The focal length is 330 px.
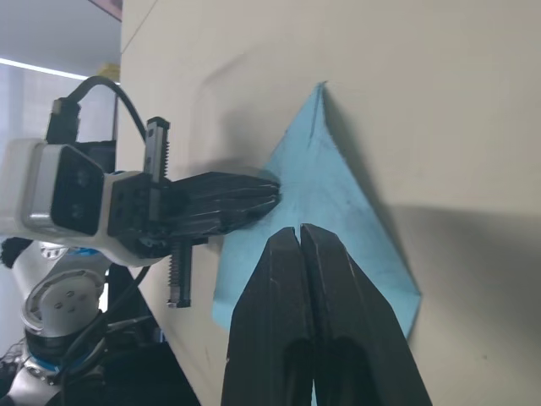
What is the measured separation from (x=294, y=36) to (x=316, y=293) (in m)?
0.152

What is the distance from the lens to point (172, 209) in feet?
0.642

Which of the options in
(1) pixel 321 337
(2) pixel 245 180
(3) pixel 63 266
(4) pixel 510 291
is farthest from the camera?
(3) pixel 63 266

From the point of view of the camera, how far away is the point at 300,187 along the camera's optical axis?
0.163 meters

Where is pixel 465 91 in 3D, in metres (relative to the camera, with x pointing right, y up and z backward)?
(0.062, 0.035, -0.105)

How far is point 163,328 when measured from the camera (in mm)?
343

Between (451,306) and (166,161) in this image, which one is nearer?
(451,306)

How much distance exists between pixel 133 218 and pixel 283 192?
0.283 ft

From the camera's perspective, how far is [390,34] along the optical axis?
0.414 ft

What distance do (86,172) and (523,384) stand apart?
0.647 feet

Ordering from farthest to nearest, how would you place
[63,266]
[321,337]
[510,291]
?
[63,266] → [510,291] → [321,337]

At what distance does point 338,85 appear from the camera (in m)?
0.147

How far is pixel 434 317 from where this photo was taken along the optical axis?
0.365 ft

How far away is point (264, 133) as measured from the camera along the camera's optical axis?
20.2cm

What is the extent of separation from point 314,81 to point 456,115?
0.238 feet

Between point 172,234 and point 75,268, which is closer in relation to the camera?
point 172,234

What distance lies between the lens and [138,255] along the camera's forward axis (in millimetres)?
200

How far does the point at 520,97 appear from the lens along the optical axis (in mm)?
94

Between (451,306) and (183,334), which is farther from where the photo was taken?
(183,334)

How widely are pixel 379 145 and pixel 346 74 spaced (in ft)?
0.124

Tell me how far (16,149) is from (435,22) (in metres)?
0.182

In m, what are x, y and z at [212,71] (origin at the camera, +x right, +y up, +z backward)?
(-0.046, 0.102, -0.259)

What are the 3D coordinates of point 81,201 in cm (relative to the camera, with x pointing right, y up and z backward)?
(-9.7, -0.1, -16.8)
